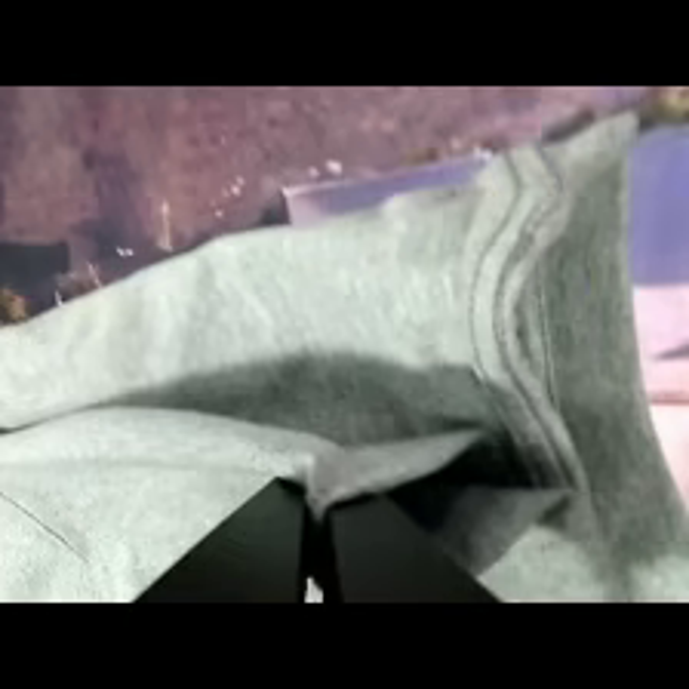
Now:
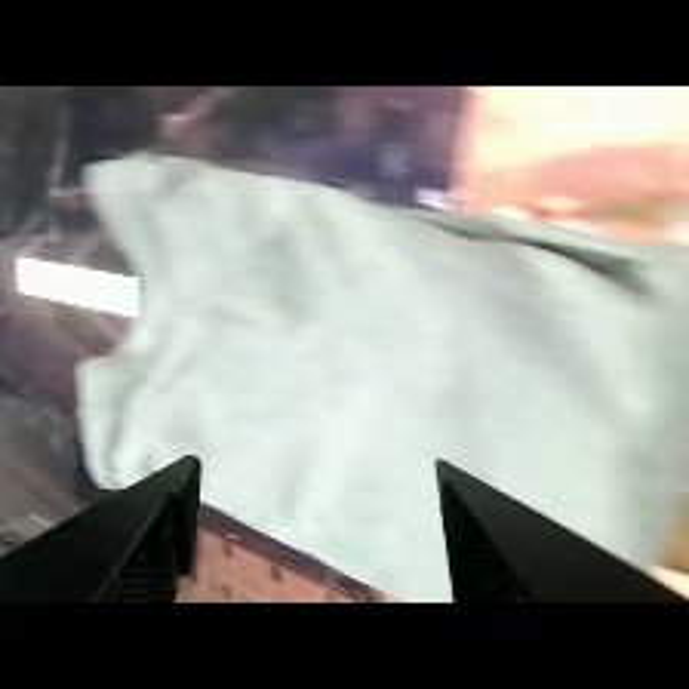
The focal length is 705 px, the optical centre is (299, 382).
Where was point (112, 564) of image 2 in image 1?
on the gripper
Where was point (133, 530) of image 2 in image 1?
on the gripper
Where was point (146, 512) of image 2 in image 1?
on the gripper
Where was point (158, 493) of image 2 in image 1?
on the gripper
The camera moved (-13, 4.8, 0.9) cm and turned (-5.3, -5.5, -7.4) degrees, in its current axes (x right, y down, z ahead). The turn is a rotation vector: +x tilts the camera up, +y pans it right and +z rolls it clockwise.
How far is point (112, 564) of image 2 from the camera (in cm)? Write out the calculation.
In image 1: it moves with the camera, so can't triangulate
Depth ≈ 12.6 cm
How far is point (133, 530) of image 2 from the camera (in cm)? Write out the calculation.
In image 1: it moves with the camera, so can't triangulate
Depth ≈ 13.6 cm
